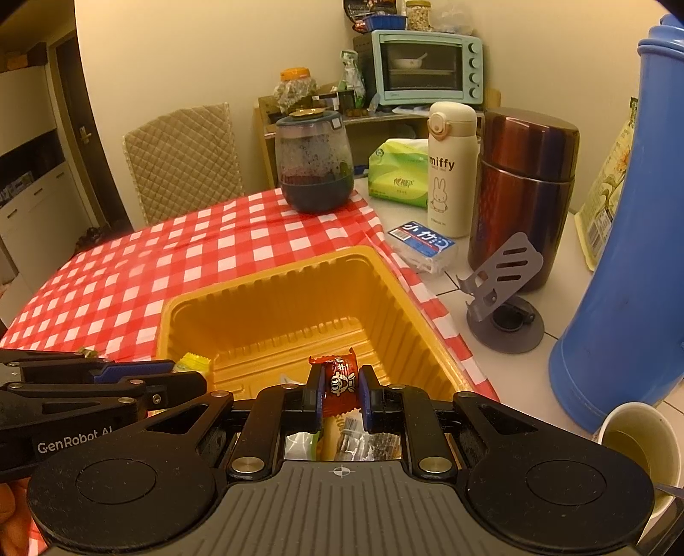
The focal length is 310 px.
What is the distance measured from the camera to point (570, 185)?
0.25m

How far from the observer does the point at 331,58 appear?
1.07 metres

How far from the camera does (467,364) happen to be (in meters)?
0.27

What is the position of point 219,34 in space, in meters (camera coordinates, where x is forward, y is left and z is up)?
(0.902, 0.486, 1.054)

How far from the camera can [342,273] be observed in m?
0.31

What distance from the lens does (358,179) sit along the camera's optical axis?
2.050 ft

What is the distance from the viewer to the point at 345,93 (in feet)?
3.23

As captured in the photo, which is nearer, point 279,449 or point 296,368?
point 279,449

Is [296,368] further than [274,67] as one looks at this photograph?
No

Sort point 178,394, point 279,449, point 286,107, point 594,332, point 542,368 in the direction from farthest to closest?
point 286,107 → point 542,368 → point 594,332 → point 178,394 → point 279,449

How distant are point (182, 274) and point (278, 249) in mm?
149

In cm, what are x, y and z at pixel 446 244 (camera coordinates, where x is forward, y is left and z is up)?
(36.8, -12.9, 6.1)

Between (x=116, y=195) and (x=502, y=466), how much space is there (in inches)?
136.58

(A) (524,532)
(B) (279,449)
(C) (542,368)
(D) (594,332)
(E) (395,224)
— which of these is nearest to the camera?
(A) (524,532)

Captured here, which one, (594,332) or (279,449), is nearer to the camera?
(279,449)

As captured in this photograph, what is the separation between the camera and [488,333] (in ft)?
0.96

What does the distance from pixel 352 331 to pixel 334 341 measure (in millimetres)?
20

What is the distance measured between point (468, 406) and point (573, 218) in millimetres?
569

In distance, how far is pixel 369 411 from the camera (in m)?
0.10

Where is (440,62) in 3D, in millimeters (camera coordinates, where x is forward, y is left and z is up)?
(920, -373, 868)

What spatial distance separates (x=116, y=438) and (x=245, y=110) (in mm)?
1386

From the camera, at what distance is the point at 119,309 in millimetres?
390

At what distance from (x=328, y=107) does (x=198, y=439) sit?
113.0 centimetres
